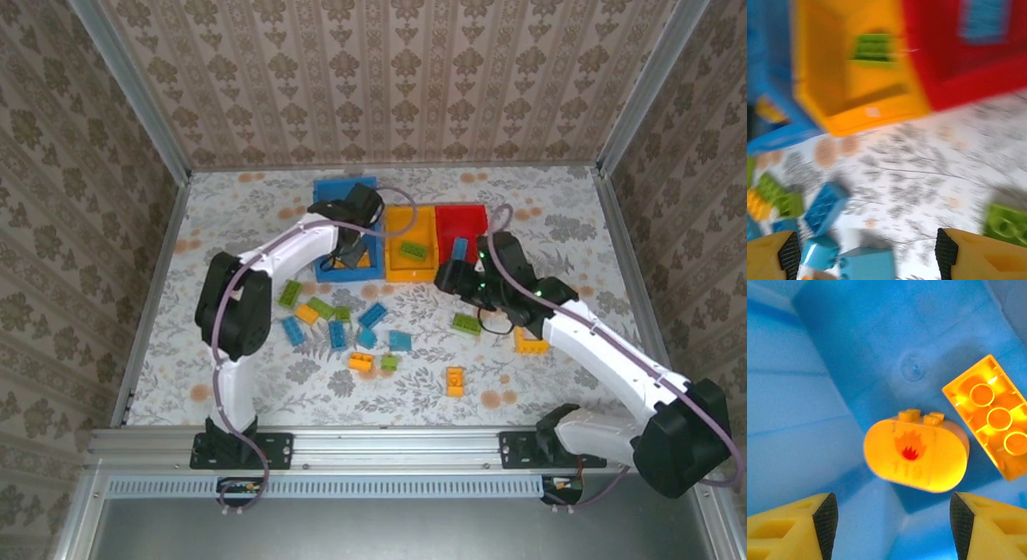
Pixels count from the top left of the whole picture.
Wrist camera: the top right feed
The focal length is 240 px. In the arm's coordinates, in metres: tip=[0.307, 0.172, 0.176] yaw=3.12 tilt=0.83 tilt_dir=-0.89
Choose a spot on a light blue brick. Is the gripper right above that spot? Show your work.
Light blue brick: at (866, 266)
Going straight down, the gripper lands at: (966, 208)
Error right in the picture ≈ -0.096 m
Error up in the picture ≈ -0.059 m
Picture right, in the arm's axes = (cos(yaw), sin(yaw)) = (cos(3.12), sin(3.12)) = (-1.000, 0.022)
Picture up, in the arm's axes = (-sin(yaw), cos(yaw)) = (-0.022, -1.000)
Move = error right × picture right + error up × picture up = -0.096 × (-1.000, 0.022) + (-0.059) × (-0.022, -1.000) = (0.097, 0.057) m
Goal = tip + move = (0.307, 0.172) + (0.097, 0.057) = (0.404, 0.229) m
Distance to move = √(0.097² + 0.057²) = 0.113 m
Lined up (within 0.02 m)? 0.113 ≥ 0.02, so no
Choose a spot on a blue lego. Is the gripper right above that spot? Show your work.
Blue lego: at (983, 19)
Going straight down, the gripper lands at: (966, 208)
Error right in the picture ≈ 0.035 m
Error up in the picture ≈ 0.161 m
Picture right, in the arm's axes = (cos(yaw), sin(yaw)) = (cos(3.12), sin(3.12)) = (-1.000, 0.022)
Picture up, in the arm's axes = (-sin(yaw), cos(yaw)) = (-0.022, -1.000)
Move = error right × picture right + error up × picture up = 0.035 × (-1.000, 0.022) + 0.161 × (-0.022, -1.000) = (-0.039, -0.160) m
Goal = tip + move = (0.307, 0.172) + (-0.039, -0.160) = (0.268, 0.012) m
Distance to move = √((-0.039)² + (-0.160)²) = 0.165 m
Lined up (within 0.02 m)? 0.165 ≥ 0.02, so no
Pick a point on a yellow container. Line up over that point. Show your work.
Yellow container: at (825, 80)
Going straight down, the gripper lands at: (966, 208)
Error right in the picture ≈ -0.125 m
Error up in the picture ≈ 0.139 m
Picture right, in the arm's axes = (cos(yaw), sin(yaw)) = (cos(3.12), sin(3.12)) = (-1.000, 0.022)
Picture up, in the arm's axes = (-sin(yaw), cos(yaw)) = (-0.022, -1.000)
Move = error right × picture right + error up × picture up = -0.125 × (-1.000, 0.022) + 0.139 × (-0.022, -1.000) = (0.122, -0.142) m
Goal = tip + move = (0.307, 0.172) + (0.122, -0.142) = (0.429, 0.030) m
Distance to move = √(0.122² + (-0.142)²) = 0.187 m
Lined up before moving (within 0.02 m)? 0.187 ≥ 0.02, so no
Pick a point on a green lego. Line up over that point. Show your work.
Green lego: at (872, 48)
Going straight down, the gripper lands at: (966, 208)
Error right in the picture ≈ -0.078 m
Error up in the picture ≈ 0.173 m
Picture right, in the arm's axes = (cos(yaw), sin(yaw)) = (cos(3.12), sin(3.12)) = (-1.000, 0.022)
Picture up, in the arm's axes = (-sin(yaw), cos(yaw)) = (-0.022, -1.000)
Move = error right × picture right + error up × picture up = -0.078 × (-1.000, 0.022) + 0.173 × (-0.022, -1.000) = (0.074, -0.175) m
Goal = tip + move = (0.307, 0.172) + (0.074, -0.175) = (0.381, -0.003) m
Distance to move = √(0.074² + (-0.175)²) = 0.190 m
Lined up before moving (within 0.02 m)? 0.190 ≥ 0.02, so no
